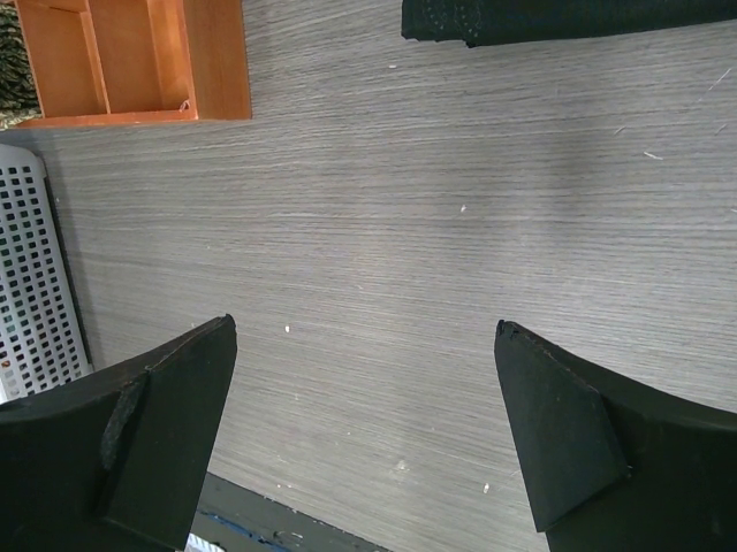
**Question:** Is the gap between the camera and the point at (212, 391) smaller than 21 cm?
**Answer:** Yes

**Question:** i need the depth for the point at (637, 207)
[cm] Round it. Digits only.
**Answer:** 22

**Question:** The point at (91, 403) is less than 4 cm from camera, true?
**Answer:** No

